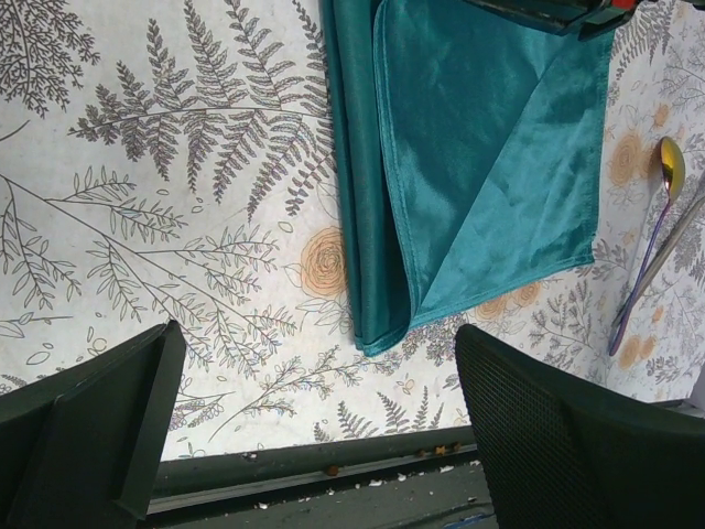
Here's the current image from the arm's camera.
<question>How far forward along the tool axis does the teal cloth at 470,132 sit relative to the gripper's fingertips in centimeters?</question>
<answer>About 16.1cm</answer>
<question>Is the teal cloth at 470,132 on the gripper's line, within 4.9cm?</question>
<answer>Nope</answer>
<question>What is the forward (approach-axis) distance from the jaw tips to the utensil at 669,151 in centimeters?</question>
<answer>About 26.1cm</answer>
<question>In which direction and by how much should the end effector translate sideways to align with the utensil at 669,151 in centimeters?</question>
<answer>30.4cm to the right</answer>
